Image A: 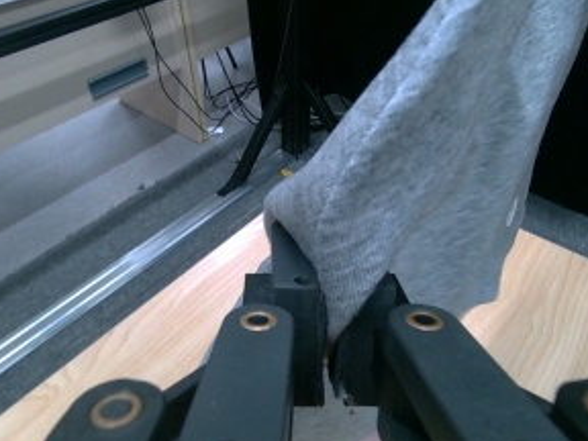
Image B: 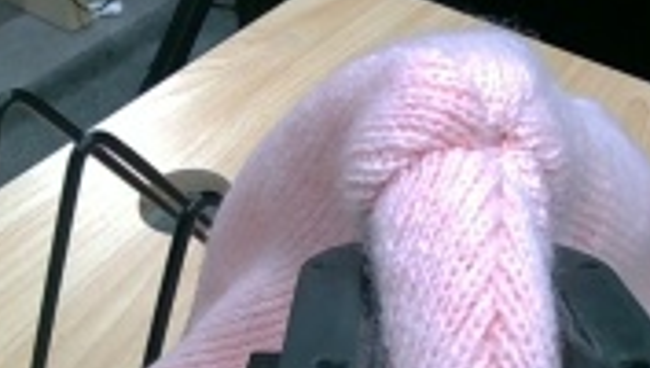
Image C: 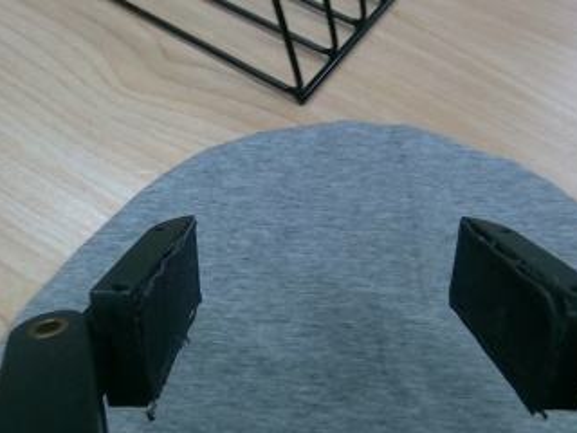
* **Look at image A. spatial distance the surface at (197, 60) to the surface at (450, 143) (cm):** 162
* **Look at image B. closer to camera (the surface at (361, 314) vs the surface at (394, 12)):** surface at (361, 314)
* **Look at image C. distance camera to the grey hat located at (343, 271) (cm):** 14
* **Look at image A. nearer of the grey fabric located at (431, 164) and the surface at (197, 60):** grey fabric located at (431, 164)
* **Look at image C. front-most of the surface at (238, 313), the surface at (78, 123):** surface at (238, 313)
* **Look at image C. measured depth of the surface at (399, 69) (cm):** 20
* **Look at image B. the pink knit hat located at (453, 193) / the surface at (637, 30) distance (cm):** 126
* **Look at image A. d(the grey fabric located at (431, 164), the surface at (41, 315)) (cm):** 131
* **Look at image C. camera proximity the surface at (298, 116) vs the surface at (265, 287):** surface at (265, 287)
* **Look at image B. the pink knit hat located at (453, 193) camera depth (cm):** 9
